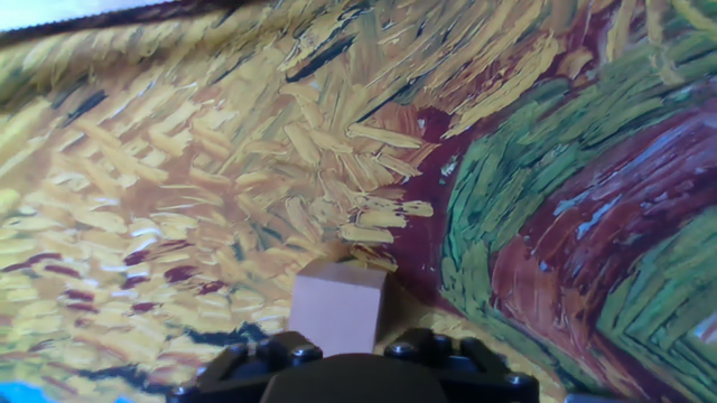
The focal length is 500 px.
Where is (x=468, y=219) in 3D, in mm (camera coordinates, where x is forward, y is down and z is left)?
(384, 18, -81)

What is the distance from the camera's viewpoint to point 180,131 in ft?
1.34

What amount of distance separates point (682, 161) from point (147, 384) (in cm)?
44.8

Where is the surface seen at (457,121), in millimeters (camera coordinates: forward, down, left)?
(383, -57, -72)

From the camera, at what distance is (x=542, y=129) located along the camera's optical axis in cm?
37.5

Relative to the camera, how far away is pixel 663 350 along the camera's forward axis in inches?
14.54

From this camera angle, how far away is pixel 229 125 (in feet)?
1.33

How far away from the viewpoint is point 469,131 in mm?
382

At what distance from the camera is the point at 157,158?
413 mm

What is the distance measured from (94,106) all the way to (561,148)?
0.37 metres

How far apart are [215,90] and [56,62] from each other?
0.13 meters

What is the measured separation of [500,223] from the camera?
380mm

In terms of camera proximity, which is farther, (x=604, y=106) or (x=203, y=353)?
(x=203, y=353)

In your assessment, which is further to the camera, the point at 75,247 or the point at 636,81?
the point at 75,247

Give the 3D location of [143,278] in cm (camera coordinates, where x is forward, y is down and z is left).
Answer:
(41.7, 6.7, 17.9)

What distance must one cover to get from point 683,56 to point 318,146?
272mm

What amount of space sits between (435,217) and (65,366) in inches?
13.15

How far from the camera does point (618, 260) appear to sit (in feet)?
1.22

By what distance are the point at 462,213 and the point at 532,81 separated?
110 millimetres

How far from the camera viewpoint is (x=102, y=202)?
420 millimetres

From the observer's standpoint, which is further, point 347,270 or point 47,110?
point 47,110
